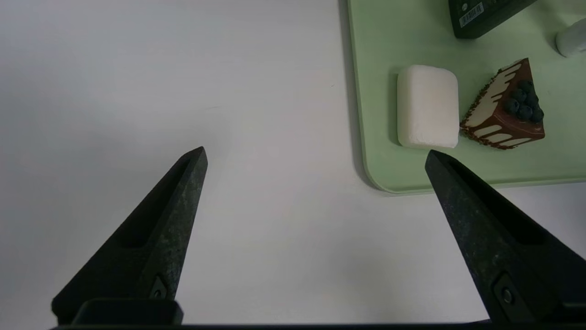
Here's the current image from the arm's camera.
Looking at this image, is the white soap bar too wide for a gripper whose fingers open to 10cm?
no
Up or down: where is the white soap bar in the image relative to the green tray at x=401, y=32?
down
